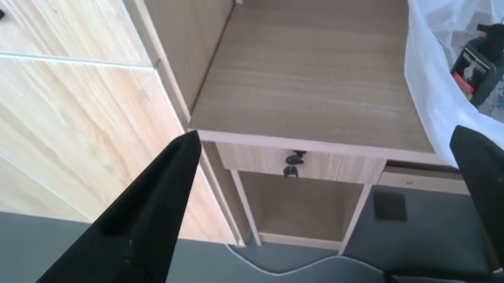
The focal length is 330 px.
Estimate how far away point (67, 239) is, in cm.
119.4
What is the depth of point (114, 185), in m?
0.766
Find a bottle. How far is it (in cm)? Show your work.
Position in the image: (482, 63)
Opposite edges: (463, 47), (503, 73)
Span in pixels = sqrt((503 - 463)^2 + (73 - 47)^2) = 48 px
True span: about 6.6 cm
Depth = focal length * true span / span in pixels = 330 * 6.6 / 48 = 45.4 cm
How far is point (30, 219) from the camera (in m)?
1.243
